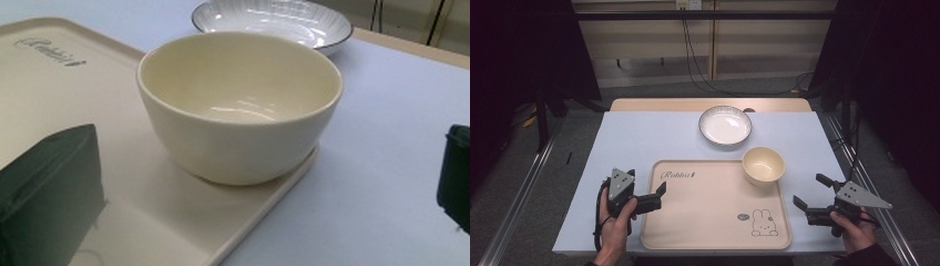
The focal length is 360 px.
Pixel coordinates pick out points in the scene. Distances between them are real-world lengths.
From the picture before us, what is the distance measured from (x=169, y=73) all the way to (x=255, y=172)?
9.4 centimetres

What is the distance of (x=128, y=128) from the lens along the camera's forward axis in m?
0.270

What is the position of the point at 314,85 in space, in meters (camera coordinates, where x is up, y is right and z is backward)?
(0.032, 0.054, -0.239)

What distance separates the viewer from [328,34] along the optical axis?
40.6 cm

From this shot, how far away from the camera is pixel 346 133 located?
27.9cm

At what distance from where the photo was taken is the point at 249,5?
18.36 inches

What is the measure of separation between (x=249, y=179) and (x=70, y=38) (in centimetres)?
29.7

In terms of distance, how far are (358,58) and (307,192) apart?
0.220 m

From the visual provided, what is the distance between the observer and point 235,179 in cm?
21.2

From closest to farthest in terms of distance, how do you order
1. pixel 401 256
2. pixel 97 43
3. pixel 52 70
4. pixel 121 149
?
1. pixel 401 256
2. pixel 121 149
3. pixel 52 70
4. pixel 97 43

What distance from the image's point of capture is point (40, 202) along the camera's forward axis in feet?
0.217

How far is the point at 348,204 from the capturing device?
0.724 ft

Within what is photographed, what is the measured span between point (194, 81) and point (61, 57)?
0.178 m

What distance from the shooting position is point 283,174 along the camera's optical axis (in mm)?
235

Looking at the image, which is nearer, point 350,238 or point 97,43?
point 350,238

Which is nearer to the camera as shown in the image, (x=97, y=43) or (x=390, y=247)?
(x=390, y=247)

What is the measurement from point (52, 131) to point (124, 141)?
0.183ft

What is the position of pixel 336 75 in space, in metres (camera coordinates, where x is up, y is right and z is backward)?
(0.036, 0.062, -0.217)

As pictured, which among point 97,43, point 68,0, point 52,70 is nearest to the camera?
point 52,70

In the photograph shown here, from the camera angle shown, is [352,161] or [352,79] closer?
[352,161]

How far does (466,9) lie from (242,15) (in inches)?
47.67

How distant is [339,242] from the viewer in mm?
199

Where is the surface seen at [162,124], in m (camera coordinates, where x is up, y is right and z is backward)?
(0.005, -0.039, -0.198)
